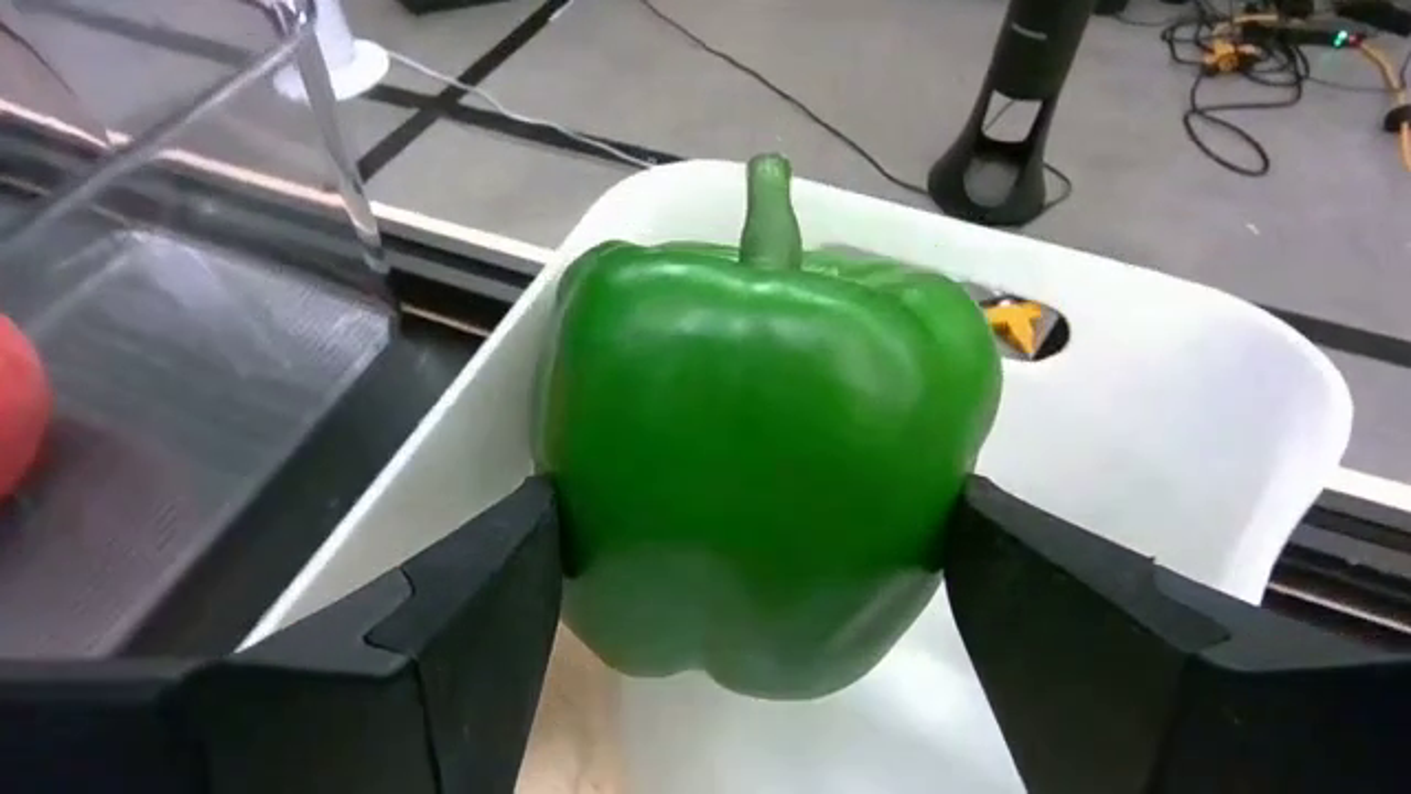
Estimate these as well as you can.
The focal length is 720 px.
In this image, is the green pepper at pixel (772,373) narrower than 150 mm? yes
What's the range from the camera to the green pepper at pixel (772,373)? approx. 9.2 cm
